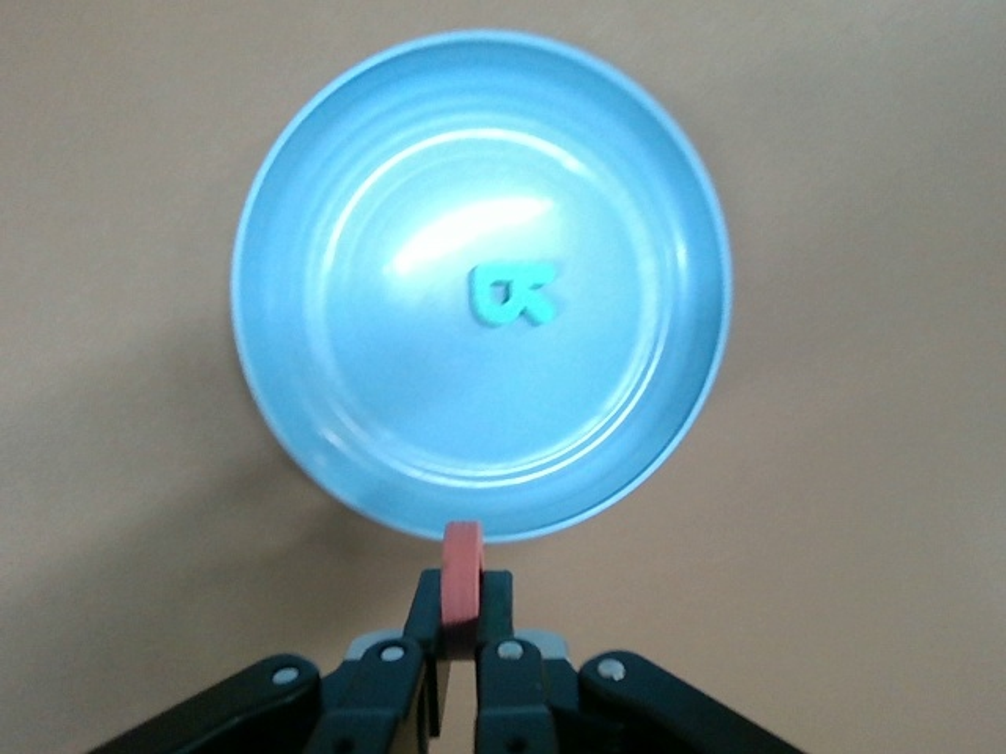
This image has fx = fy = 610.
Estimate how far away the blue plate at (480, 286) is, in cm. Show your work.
Actual size ~ 19.5 cm
Edges: (233, 286), (730, 286)
Size in pixels = 730 - 233 = 497 px
Distance from the camera = focal length * actual size / size in pixels = 610 * 19.5 / 497 = 23.9 cm
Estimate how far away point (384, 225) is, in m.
0.242
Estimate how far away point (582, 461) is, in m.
0.269
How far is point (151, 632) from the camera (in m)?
0.253
